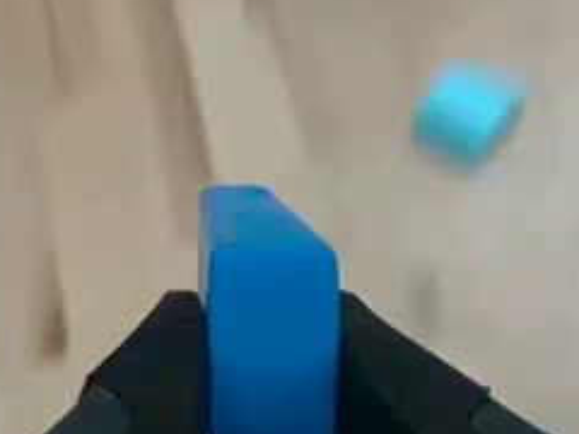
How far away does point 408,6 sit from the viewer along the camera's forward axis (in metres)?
0.349

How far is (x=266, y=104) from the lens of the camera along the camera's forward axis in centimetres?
36.2

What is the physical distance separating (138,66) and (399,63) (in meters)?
0.133

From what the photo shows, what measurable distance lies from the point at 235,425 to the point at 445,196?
247 mm

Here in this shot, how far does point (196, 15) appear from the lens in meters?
0.386

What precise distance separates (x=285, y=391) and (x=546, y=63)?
0.876 feet

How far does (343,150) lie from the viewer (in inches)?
13.55

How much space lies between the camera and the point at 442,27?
13.45 inches

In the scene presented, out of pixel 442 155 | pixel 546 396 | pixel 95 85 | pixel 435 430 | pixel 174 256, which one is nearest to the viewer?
pixel 435 430

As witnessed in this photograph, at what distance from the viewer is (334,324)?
9.0cm

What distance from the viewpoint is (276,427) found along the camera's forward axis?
9.1 cm

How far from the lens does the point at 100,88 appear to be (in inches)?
15.61

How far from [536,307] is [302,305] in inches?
9.23

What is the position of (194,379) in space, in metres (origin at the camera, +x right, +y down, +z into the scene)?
(-0.009, 0.016, 0.077)

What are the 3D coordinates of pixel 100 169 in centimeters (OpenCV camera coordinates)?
(-9.5, -2.4, 38.6)

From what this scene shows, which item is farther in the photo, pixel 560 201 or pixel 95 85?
pixel 95 85

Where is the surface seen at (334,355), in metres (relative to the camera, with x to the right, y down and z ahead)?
(0.005, 0.015, 0.089)

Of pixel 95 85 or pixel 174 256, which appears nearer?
pixel 174 256

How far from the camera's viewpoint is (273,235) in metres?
0.096

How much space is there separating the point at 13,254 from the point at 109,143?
7.7cm

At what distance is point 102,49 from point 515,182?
0.217 meters

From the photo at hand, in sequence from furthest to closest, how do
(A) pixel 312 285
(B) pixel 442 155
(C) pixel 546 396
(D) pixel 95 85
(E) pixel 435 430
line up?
(D) pixel 95 85 > (B) pixel 442 155 > (C) pixel 546 396 > (A) pixel 312 285 > (E) pixel 435 430

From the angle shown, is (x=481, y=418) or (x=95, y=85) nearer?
(x=481, y=418)
